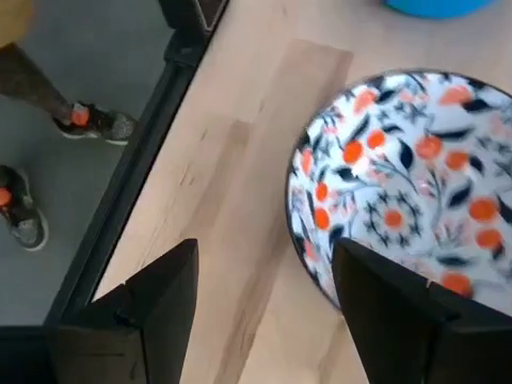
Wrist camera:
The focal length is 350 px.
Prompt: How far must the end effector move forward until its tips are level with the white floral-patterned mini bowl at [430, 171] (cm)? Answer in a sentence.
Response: Along where the gripper points, the separation between its tips and the white floral-patterned mini bowl at [430, 171] is 7.3 cm.

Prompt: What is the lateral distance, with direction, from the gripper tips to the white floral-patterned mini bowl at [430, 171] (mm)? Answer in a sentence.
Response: The off-center distance of the white floral-patterned mini bowl at [430, 171] from the gripper centerline is 88 mm right.

